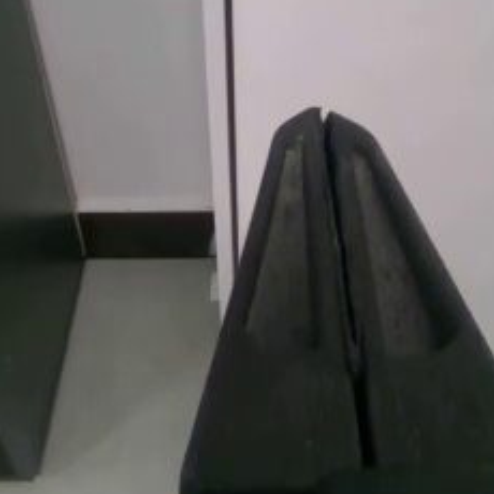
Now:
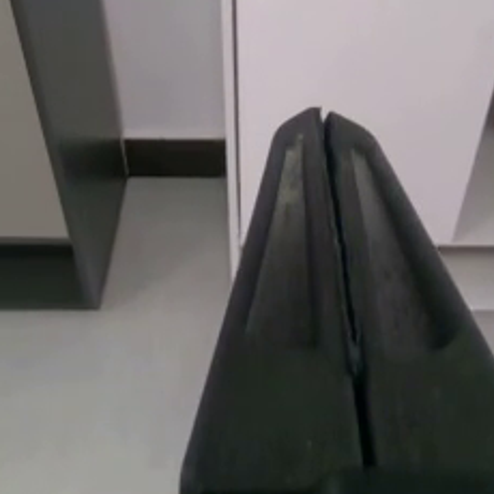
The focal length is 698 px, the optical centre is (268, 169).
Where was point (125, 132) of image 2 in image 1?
[79, 202]
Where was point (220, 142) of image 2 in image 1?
[206, 215]
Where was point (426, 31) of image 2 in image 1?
out of view
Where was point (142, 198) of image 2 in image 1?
[105, 288]
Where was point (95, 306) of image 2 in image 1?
[30, 473]
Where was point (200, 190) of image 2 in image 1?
[183, 275]
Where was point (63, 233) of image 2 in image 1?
out of view
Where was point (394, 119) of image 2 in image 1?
out of view
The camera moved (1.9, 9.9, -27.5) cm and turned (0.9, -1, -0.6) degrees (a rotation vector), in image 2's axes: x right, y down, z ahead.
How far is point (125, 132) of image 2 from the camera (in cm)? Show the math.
Match in image 1: (79, 202)
Lens distortion: small
Without the rotation = (79, 202) rotated by (-0.9, 1, 0.6) degrees = (91, 211)
Shift in y = 211 - 132 = 79 px
Pixels from centre = 211 - 169 = 42 px
Depth = (focal length · move down - pixels from centre · move ahead) / shift = (698 · 9.9 - 42 · (-27.5)) / 79 = (6910.2 - (-1155)) / 79 = 8065.2 / 79 = 102.1 cm
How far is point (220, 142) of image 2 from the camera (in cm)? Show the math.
Match in image 1: (206, 215)
Lens distortion: small
Without the rotation = (206, 215) rotated by (-0.9, 1, 0.6) degrees = (218, 225)
Shift in y = 225 - 142 = 83 px
Pixels from centre = 225 - 169 = 56 px
Depth = (focal length · move down - pixels from centre · move ahead) / shift = (698 · 9.9 - 56 · (-27.5)) / 83 = (6910.2 - (-1540)) / 83 = 8450.2 / 83 = 101.8 cm
